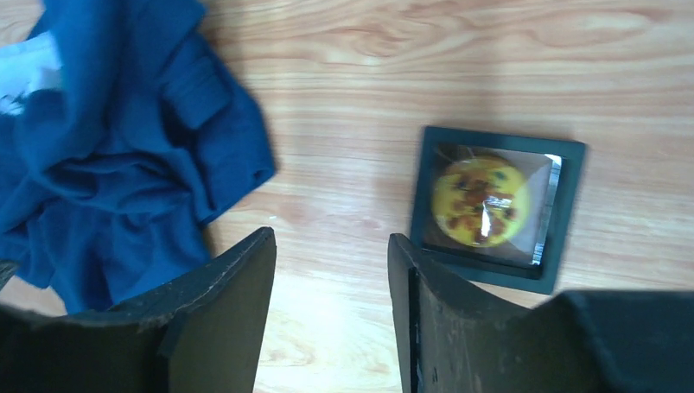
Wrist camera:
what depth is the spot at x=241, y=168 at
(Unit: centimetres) 22.8 centimetres, roughly.
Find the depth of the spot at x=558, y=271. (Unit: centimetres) Maybe 16.8 centimetres.
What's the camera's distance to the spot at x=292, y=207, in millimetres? Around 228 millimetres.
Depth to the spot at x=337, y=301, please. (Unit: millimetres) The spot at x=337, y=301 sits about 228 millimetres away.
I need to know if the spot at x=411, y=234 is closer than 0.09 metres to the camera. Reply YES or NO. NO
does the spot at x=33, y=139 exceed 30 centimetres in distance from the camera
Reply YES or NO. NO
